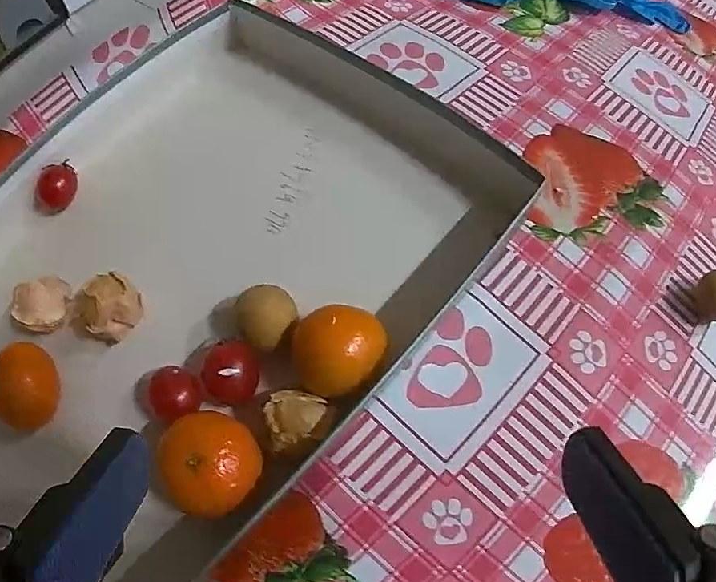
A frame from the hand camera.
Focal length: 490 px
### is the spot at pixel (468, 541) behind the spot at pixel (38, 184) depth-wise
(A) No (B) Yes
(A) No

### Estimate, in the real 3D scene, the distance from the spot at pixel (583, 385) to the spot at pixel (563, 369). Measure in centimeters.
1.2 cm

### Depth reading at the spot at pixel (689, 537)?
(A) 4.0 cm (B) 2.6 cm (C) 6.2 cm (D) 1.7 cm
(C) 6.2 cm

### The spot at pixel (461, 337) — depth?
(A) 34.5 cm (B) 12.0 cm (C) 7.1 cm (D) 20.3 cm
(D) 20.3 cm

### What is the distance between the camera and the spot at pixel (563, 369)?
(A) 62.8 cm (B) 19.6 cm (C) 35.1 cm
(B) 19.6 cm

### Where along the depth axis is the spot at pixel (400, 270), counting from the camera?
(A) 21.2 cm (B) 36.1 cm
(A) 21.2 cm

